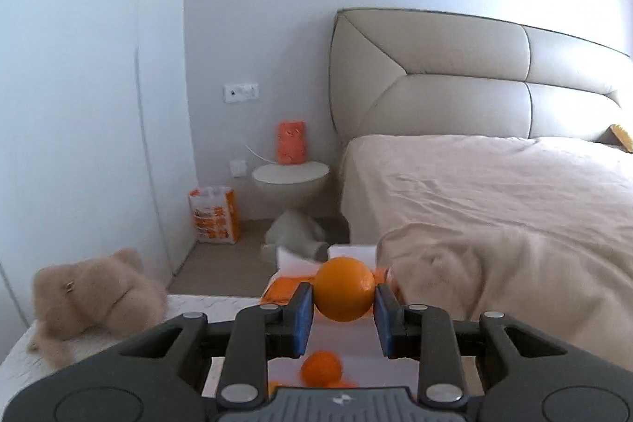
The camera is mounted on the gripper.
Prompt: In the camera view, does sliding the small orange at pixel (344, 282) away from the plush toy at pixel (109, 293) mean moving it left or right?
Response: right

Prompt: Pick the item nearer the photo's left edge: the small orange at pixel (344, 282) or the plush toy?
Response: the plush toy

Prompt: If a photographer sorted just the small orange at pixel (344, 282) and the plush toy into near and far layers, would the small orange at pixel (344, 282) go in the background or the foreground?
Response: the foreground

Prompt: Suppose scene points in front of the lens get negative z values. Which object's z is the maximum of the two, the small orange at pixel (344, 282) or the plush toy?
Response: the small orange

